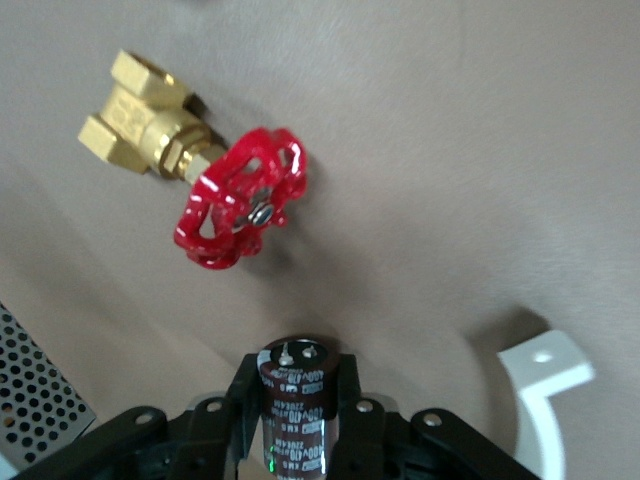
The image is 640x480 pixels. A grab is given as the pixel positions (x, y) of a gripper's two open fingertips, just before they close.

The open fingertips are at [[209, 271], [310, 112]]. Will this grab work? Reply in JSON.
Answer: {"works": true}

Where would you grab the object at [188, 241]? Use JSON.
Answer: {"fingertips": [[201, 168], [307, 226]]}

